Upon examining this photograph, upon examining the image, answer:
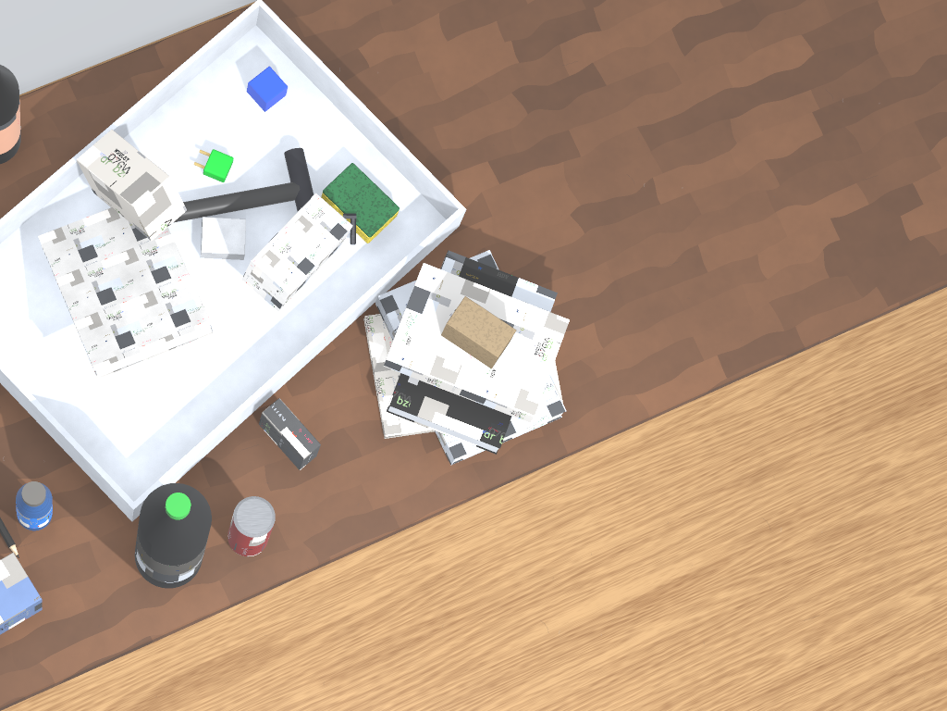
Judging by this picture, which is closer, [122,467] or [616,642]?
[122,467]

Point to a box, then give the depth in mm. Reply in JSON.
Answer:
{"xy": [478, 332], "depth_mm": 3770}

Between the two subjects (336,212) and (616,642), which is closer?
(336,212)

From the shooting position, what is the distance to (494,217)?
400.2 centimetres

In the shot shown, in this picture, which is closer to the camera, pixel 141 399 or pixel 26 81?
pixel 141 399

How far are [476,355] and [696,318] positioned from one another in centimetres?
36.0

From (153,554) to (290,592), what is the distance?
956mm

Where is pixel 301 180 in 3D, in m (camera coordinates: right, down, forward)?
(-0.230, -0.235, 3.948)

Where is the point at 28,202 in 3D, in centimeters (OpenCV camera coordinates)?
(-58.1, -20.0, 384.1)

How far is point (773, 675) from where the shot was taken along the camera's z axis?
464.1 cm

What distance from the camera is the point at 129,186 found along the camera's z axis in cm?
380.3

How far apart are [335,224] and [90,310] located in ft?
1.112

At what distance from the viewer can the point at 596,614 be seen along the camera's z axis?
15.181 ft

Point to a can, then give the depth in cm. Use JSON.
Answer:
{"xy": [251, 526], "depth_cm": 371.0}

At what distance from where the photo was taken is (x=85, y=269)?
3830 mm

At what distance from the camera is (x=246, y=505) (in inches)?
146.29

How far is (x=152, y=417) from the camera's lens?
386.3 cm

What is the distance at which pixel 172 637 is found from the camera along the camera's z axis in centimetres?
452.7

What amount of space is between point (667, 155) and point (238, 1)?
3.319 ft
